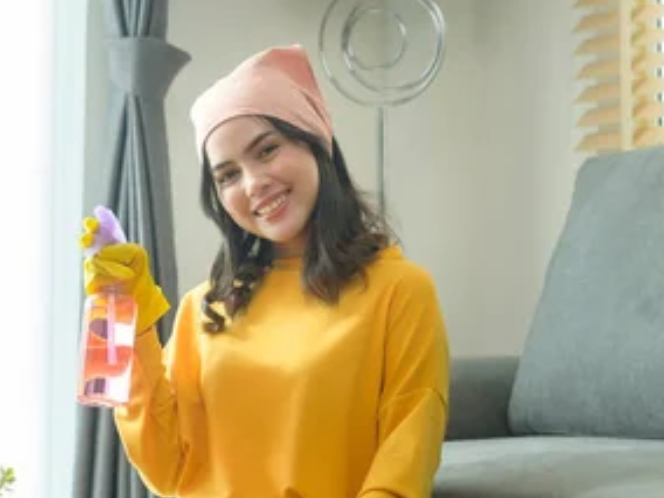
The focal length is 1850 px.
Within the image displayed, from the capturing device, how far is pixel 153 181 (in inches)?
145

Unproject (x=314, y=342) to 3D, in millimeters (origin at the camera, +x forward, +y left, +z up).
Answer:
(2452, 23, -124)

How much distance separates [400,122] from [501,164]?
255 millimetres

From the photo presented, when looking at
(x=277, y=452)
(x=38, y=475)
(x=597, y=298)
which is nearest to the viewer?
(x=277, y=452)

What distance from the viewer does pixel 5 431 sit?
3.64 meters

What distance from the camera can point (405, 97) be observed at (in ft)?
13.5

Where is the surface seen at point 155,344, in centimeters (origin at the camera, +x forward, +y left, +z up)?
(251, 24, -13)

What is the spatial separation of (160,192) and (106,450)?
52cm

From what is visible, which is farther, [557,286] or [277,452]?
[557,286]

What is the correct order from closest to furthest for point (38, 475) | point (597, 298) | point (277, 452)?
point (277, 452) < point (597, 298) < point (38, 475)

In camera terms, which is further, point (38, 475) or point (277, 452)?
point (38, 475)

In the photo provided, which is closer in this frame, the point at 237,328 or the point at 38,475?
the point at 237,328

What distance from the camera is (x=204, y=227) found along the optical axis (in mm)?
4025

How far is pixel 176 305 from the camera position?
3758 millimetres

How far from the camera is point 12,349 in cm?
366

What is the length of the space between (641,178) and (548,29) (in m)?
1.08

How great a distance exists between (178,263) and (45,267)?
368 millimetres

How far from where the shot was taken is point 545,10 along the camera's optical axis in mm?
4239

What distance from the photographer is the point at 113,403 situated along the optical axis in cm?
237

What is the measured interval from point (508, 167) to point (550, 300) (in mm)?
1096

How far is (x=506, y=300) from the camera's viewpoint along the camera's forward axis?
430 cm

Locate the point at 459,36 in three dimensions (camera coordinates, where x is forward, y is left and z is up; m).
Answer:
(4.38, -0.30, 0.50)

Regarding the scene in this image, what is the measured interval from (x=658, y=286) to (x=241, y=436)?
2.97ft
